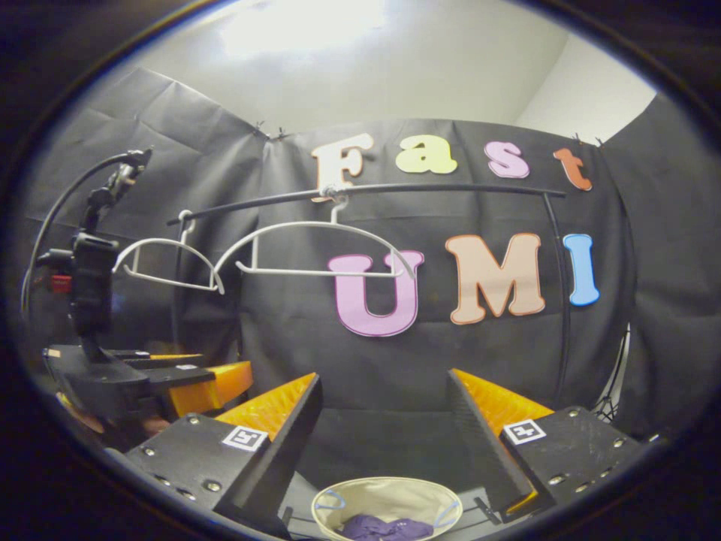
If I'm looking through this camera, how far away is point column 411, row 369 in cm? Just the number.
64.7

How much is the distance from point column 496, row 241 to point column 534, row 327 in cm? Just the number.
34.8

Along the viewing direction, how far away is point column 314, row 281 in cm? Just the number.
76.4

How far away from the viewer does point column 227, row 323 sit in cm? Just the number.
69.3

What is the distance between the camera and point column 372, row 401 in cm? Just the number.
63.4

